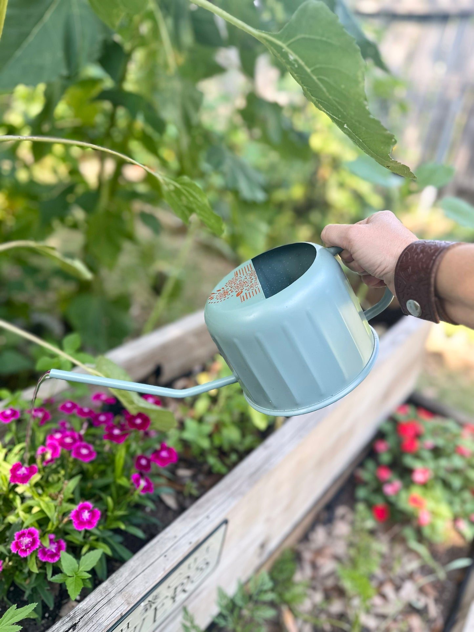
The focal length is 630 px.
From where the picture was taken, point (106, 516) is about 28.9 in away.
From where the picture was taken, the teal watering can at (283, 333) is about 21.7 in away.
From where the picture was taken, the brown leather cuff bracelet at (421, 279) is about 21.2 in away.
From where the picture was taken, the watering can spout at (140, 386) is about 22.6 in away.
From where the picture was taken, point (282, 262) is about 24.4 in away.
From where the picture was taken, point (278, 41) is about 21.0 in away.
